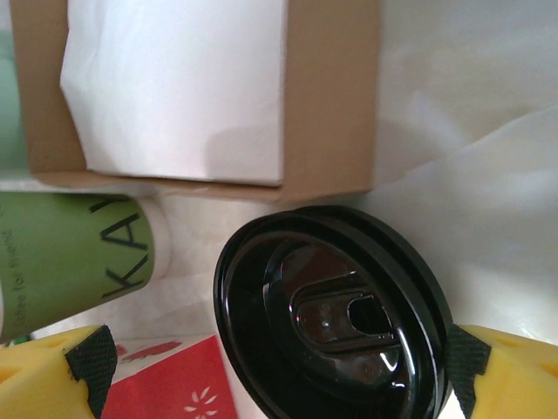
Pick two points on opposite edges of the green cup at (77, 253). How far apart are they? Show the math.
Real size ≈ 6.7 cm
Edge pixels: (77, 194), (77, 313)
Size in pixels = 313 - 194 = 119 px
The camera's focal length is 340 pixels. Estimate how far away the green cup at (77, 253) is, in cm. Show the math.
Distance from the camera = focal length * real size / size in pixels = 340 * 6.7 / 119 = 19.1 cm
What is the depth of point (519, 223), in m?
0.106
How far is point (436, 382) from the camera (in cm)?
9.5
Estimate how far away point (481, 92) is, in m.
0.108
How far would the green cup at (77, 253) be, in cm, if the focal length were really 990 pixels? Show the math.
Distance from the camera = focal length * real size / size in pixels = 990 * 6.7 / 119 = 55.7 cm
